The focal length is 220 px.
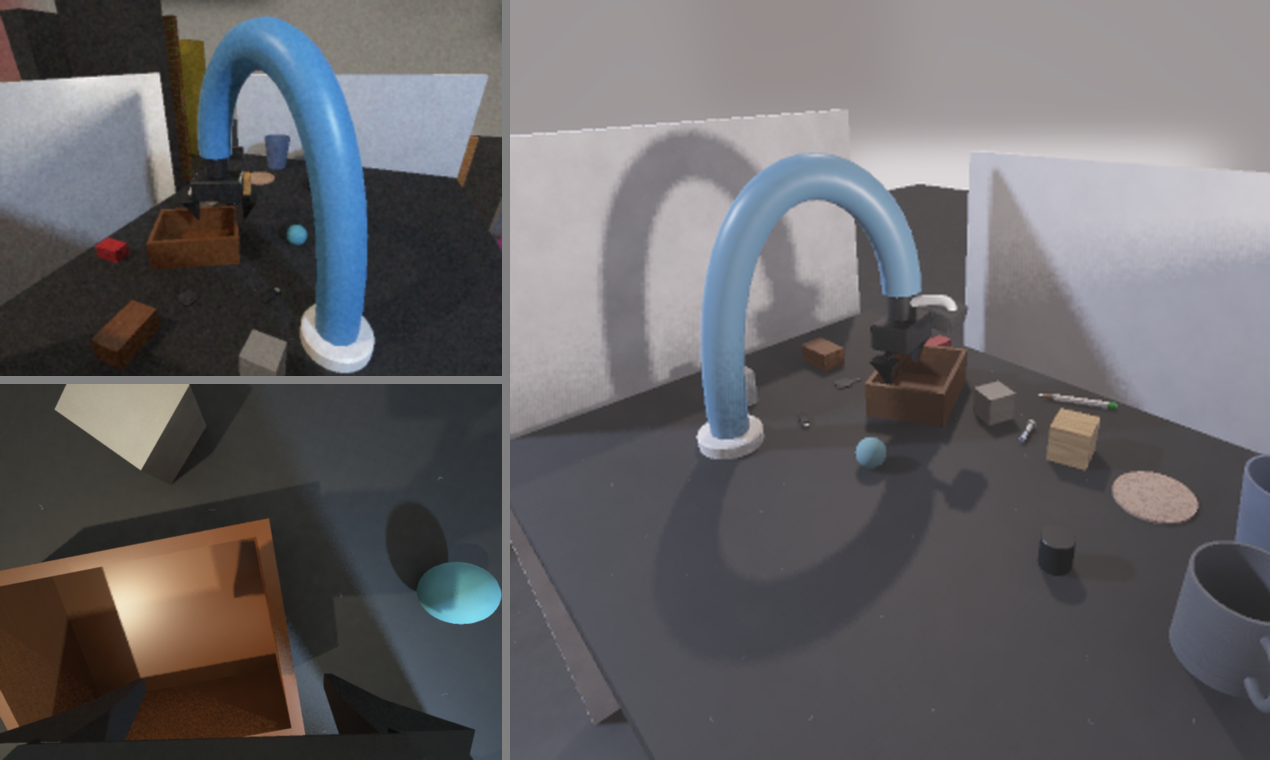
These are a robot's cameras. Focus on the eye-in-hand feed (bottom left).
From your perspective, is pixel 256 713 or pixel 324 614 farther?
pixel 324 614

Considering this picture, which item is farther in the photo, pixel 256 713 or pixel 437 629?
pixel 437 629

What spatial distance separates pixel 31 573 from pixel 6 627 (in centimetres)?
4.9

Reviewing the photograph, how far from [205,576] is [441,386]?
0.19 m

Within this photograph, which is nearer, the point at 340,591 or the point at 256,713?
the point at 256,713

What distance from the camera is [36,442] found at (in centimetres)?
13.8

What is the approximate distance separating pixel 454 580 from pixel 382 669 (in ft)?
0.29

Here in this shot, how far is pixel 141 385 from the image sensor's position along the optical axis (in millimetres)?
96

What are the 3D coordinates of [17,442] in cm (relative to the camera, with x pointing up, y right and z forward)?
(8.0, -14.5, 13.8)

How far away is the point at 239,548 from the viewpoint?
15.3cm

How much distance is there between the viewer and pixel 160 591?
158 millimetres

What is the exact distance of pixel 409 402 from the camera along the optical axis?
138mm

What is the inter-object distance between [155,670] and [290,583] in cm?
12.3

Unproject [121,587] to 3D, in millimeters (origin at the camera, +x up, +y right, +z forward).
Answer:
(-11, -91, 157)

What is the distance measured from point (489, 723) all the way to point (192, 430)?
0.33 m

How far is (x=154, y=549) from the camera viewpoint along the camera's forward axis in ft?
0.33

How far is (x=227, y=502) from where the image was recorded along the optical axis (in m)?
0.15

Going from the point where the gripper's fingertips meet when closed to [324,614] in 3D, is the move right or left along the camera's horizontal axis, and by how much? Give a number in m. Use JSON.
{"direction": "right", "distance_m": 0.063}

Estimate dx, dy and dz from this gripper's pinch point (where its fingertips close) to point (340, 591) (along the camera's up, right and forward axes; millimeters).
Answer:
(37, 74, 61)

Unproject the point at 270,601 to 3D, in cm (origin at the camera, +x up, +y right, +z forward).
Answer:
(-1.4, 1.0, 10.6)

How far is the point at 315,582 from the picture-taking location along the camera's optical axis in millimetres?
162

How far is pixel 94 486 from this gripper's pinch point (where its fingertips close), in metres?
0.15

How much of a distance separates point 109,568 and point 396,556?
0.20 metres

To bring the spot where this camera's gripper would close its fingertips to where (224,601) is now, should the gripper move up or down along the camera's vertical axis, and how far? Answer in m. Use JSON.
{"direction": "up", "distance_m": 0.030}

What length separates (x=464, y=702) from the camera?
0.19m
